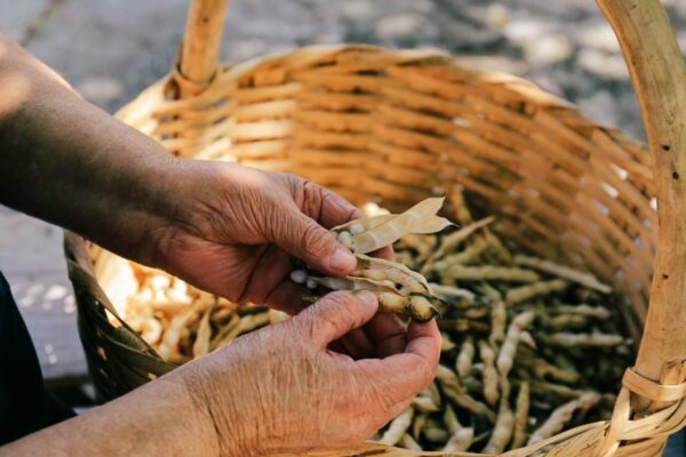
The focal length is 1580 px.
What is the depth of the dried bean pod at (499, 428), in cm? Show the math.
Edges: (510, 408), (492, 453)
Physical span ~ 3.1 cm
Span in the image = sqrt((510 - 492)**2 + (453 - 408)**2) = 48 px
Depth = focal length * physical span / span in the image = 1580 * 3.1 / 48 = 102.0 cm
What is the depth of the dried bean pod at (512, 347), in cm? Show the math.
Edges: (528, 310), (502, 376)
Physical span ~ 4.7 cm
Span in the image = sqrt((528 - 502)**2 + (376 - 310)**2) = 71 px
Depth = focal length * physical span / span in the image = 1580 * 4.7 / 71 = 104.6 cm
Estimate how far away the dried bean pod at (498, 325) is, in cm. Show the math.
Edges: (499, 299), (496, 344)
Physical span ~ 3.0 cm
Span in the image = sqrt((499 - 496)**2 + (344 - 299)**2) = 45 px
Depth = focal length * physical span / span in the image = 1580 * 3.0 / 45 = 105.3 cm
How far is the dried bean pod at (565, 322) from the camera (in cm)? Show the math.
Edges: (547, 324), (587, 319)
Physical span ~ 2.8 cm
Span in the image = sqrt((587 - 547)**2 + (324 - 319)**2) = 40 px
Depth = focal length * physical span / span in the image = 1580 * 2.8 / 40 = 110.6 cm
